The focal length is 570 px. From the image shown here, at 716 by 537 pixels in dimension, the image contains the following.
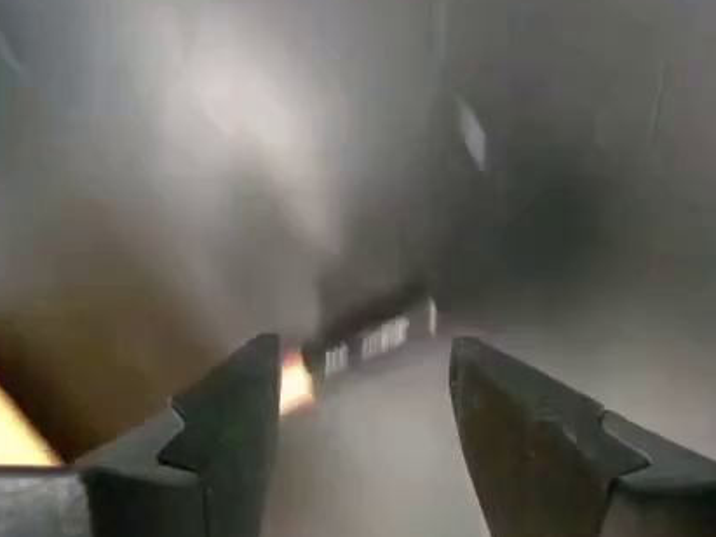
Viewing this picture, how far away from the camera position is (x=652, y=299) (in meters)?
0.12

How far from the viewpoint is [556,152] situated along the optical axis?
122 millimetres

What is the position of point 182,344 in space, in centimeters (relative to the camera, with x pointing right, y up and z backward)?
(-4.6, -2.0, -14.4)

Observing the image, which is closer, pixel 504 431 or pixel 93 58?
pixel 504 431

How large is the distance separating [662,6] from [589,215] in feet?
0.14

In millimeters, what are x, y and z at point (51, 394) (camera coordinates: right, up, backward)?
(-87, -36, -153)

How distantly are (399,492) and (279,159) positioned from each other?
0.283ft

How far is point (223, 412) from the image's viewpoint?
7.1 cm

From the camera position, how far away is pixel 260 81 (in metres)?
0.13

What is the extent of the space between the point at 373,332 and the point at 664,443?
7.4cm

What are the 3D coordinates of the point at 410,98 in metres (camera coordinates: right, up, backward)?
(0.011, 0.037, -0.124)

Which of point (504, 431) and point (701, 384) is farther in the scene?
point (701, 384)

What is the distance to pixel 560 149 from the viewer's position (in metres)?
0.12

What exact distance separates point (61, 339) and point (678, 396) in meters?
0.15

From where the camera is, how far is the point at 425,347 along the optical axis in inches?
5.25

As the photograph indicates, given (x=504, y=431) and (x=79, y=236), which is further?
(x=79, y=236)

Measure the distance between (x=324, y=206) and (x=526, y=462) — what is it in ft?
0.24

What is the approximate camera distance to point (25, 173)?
0.14 metres

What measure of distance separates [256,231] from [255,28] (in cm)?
4.6

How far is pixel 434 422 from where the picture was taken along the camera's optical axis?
0.14 metres

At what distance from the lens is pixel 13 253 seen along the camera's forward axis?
14.8 centimetres
